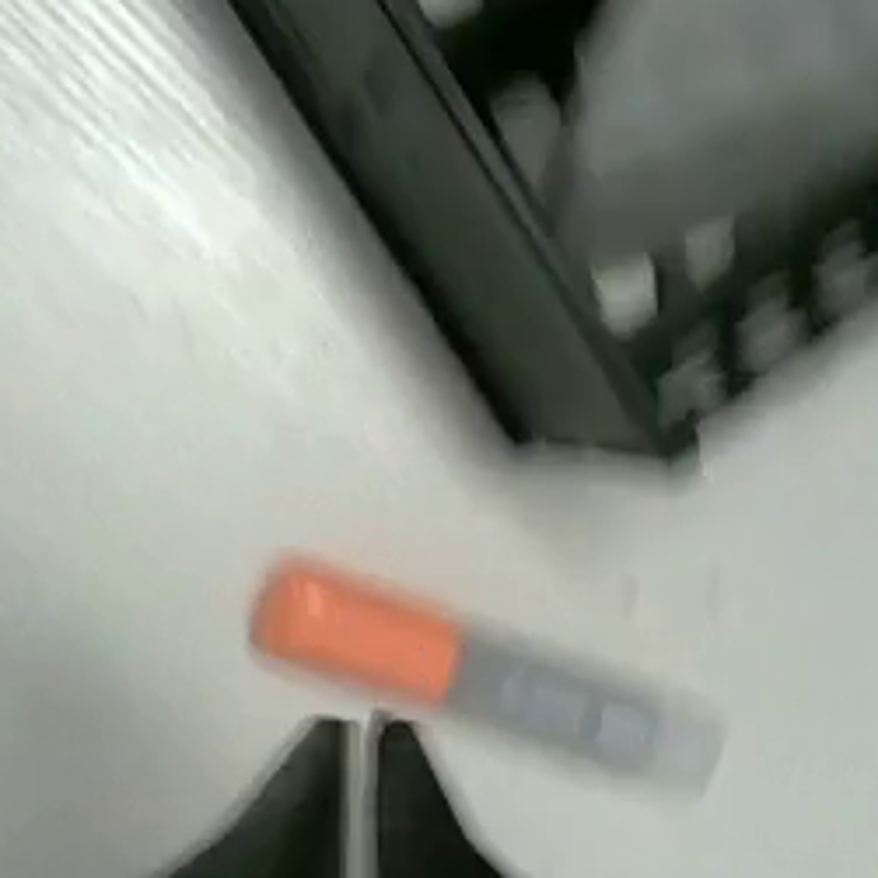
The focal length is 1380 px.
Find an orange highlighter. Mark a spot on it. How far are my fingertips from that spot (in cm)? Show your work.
Where the fingertips would meet: at (362, 747), depth: about 14.9 cm
Orange highlighter: at (330, 624), depth: about 31.4 cm
Ahead = object depth - fingertip depth = 31.4 - 14.9 = 16.5 cm
Right of the fingertips: about -1.4 cm
Down from the fingertips: about -1.0 cm
Straight-line distance = sqrt(ahead^2 + right^2 + down^2) = sqrt(16.5^2 + (-1.4)^2 + (-1.0)^2) = 16.6 cm
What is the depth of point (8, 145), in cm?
29.8
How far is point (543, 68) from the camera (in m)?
0.308
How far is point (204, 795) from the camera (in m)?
0.328
